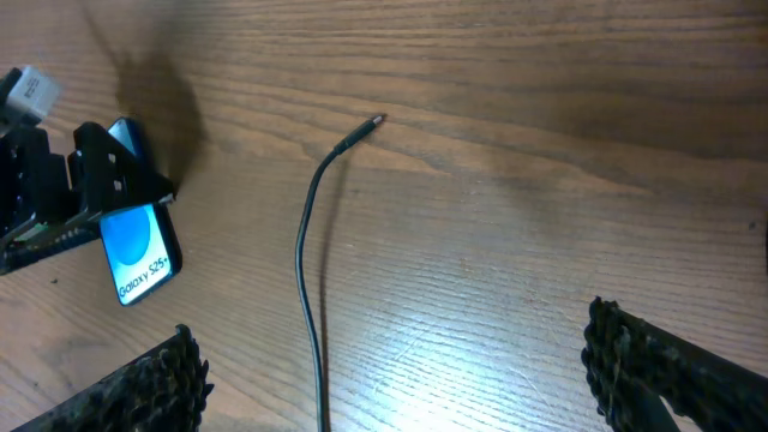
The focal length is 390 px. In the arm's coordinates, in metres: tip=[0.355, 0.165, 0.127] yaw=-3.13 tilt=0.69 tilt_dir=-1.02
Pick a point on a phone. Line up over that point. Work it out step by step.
Phone: at (142, 250)
Spot straight below the gripper: (477, 309)
Offset right in the picture ≈ -0.269 m
Offset up in the picture ≈ 0.038 m
Picture right, in the arm's axes = (cos(yaw), sin(yaw)) = (cos(-3.13), sin(-3.13)) = (-1.000, -0.012)
Picture up, in the arm's axes = (-sin(yaw), cos(yaw)) = (0.012, -1.000)
Move = offset right · picture right + offset up · picture up = -0.269 · (-1.000, -0.012) + 0.038 · (0.012, -1.000) = (0.269, -0.035) m
Goal = tip + move = (0.355, 0.165) + (0.269, -0.035) = (0.624, 0.130) m
Distance to move = √(0.269² + (-0.035)²) = 0.271 m
Lined up before the move (within 0.02 m)? 0.271 ≥ 0.02, so no
